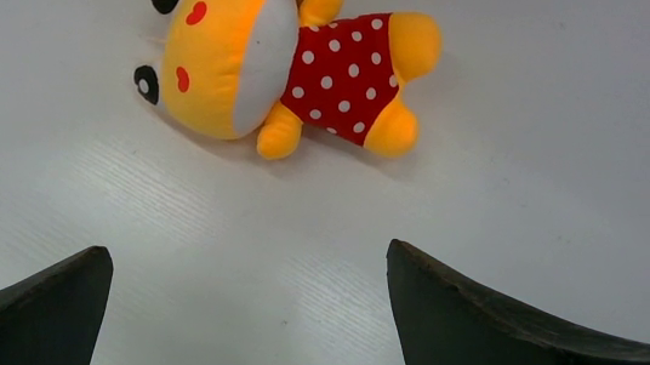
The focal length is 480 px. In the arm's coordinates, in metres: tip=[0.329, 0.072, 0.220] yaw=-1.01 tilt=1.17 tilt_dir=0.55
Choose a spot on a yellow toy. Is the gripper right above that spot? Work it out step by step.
Yellow toy: at (252, 61)
Where the gripper would land: (252, 302)
Error right in the image ~ 0.001 m
Error up in the image ~ 0.135 m
Image right, in the arm's axes = (cos(yaw), sin(yaw)) = (cos(-1.01), sin(-1.01)) = (0.532, -0.847)
Image up, in the arm's axes = (-sin(yaw), cos(yaw)) = (0.847, 0.532)
Move = error right * image right + error up * image up = 0.001 * (0.532, -0.847) + 0.135 * (0.847, 0.532) = (0.115, 0.071) m
Goal = tip + move = (0.329, 0.072) + (0.115, 0.071) = (0.444, 0.143) m
Length of the move = sqrt(0.115**2 + 0.071**2) = 0.135 m
Lined up (within 0.02 m)? 0.135 >= 0.02, so no
